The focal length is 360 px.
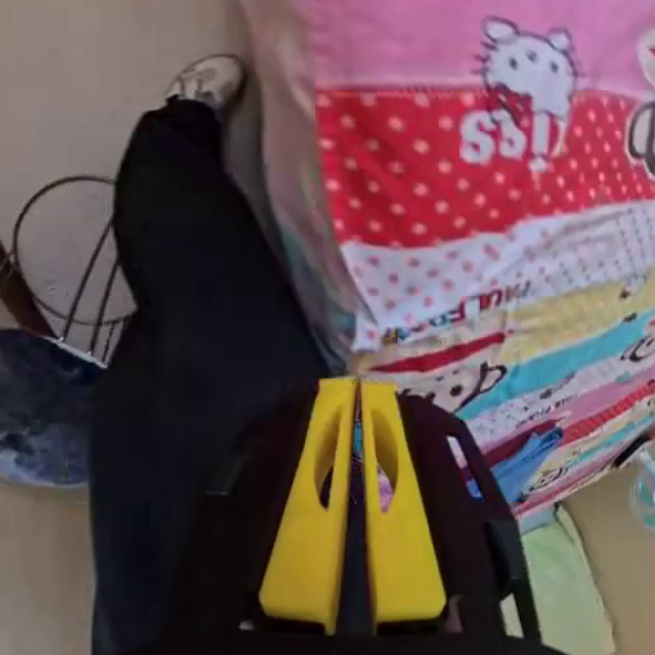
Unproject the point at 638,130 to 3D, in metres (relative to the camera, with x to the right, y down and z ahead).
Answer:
(0.256, -0.184, 0.216)

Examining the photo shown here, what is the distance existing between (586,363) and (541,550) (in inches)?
73.84

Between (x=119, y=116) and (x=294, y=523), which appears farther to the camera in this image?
(x=119, y=116)

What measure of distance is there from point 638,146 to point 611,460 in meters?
1.419

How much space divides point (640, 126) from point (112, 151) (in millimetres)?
786

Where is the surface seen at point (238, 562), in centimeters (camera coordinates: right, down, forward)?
(-1.9, 4.6, 6.2)

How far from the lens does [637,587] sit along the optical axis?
46.47 inches

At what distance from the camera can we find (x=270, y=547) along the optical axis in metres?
0.066

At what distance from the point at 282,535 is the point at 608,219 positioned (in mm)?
369

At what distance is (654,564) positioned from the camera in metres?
1.110

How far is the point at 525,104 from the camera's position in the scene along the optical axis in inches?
7.12

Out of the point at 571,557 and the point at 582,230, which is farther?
the point at 571,557

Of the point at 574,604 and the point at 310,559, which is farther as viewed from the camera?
the point at 574,604

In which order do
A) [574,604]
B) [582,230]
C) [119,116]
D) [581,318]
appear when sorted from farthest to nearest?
[574,604]
[119,116]
[581,318]
[582,230]

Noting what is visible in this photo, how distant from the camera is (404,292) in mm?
258

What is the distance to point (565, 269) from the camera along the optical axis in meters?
0.299

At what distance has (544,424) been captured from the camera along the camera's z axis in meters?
0.575

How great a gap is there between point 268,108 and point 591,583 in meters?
2.647

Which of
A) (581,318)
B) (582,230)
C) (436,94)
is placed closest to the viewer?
(436,94)

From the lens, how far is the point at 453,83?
16.9 centimetres

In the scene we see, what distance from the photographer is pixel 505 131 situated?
19.0 centimetres

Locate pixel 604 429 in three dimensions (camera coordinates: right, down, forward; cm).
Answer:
(72.0, 24.0, 74.6)

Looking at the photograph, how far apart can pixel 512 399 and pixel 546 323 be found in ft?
0.530
